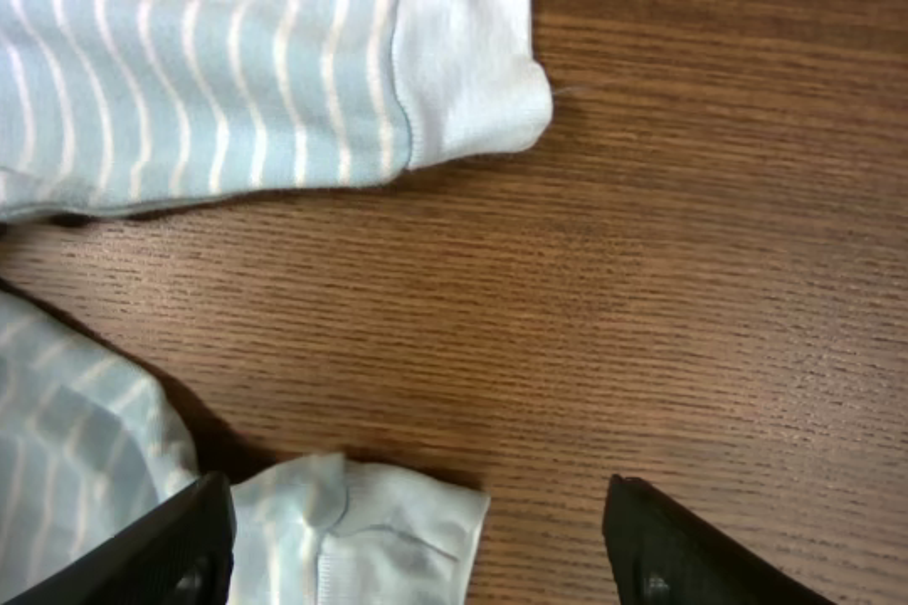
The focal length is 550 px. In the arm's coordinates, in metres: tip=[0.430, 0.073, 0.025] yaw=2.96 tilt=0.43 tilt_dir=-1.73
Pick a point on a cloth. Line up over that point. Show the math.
Cloth: pixel (46, 451)
Going straight down, the gripper lands at: (433, 445)
Gap right in the image ≈ -0.096 m
Gap up in the image ≈ -0.003 m
Image right, in the arm's axes = (cos(yaw), sin(yaw)) = (cos(2.96), sin(2.96)) = (-0.984, 0.181)
Image up, in the arm's axes = (-sin(yaw), cos(yaw)) = (-0.181, -0.984)
Move = gap right · image right + gap up · image up = -0.096 · (-0.984, 0.181) + (-0.003) · (-0.181, -0.984) = (0.095, -0.014) m
New position = tip + move = (0.430, 0.073) + (0.095, -0.014) = (0.525, 0.059) m
Length of the move = √(0.095² + (-0.014)²) = 0.096 m
Already lined up (within 0.02 m)? 0.096 ≥ 0.02, so no
